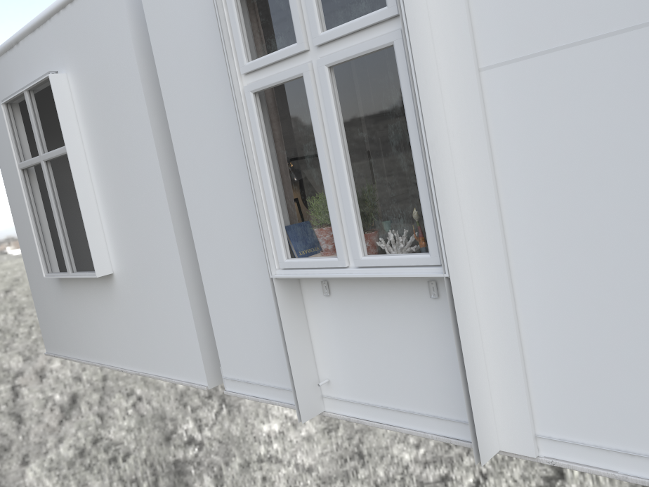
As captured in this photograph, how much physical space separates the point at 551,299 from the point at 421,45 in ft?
3.51

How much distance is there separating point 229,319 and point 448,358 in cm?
159

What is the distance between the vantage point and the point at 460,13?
2288 mm

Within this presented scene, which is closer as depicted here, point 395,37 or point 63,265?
point 395,37

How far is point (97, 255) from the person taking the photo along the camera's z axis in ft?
15.5

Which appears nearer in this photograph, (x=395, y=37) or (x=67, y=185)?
(x=395, y=37)

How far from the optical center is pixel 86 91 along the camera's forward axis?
4471 mm

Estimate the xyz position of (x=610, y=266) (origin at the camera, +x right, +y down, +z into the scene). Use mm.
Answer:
(988, 80, 2135)

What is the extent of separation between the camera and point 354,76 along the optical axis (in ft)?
8.50

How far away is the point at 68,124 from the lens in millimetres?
4613

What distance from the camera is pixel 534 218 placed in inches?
90.2

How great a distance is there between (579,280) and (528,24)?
92cm

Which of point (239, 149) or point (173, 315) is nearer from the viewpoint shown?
point (239, 149)

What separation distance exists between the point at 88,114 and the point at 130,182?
2.18 feet

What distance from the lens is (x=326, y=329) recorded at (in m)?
3.23

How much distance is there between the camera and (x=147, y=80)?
397 centimetres

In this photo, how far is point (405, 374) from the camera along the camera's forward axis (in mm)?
2916

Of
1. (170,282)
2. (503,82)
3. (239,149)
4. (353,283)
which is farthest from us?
(170,282)

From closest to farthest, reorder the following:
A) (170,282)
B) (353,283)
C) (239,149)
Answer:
1. (353,283)
2. (239,149)
3. (170,282)

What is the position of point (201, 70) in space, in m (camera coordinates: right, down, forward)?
(-0.68, -0.97, 3.48)

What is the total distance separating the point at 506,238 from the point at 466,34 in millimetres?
782

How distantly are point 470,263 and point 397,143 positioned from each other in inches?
22.4

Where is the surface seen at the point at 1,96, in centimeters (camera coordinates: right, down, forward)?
(-288, -131, 558)
